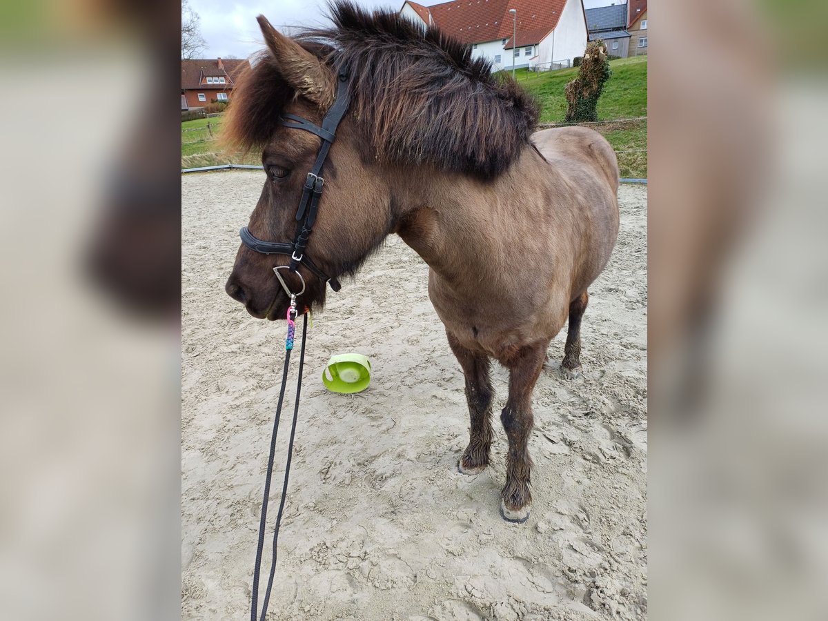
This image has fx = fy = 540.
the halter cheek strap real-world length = 42.0 centimeters.
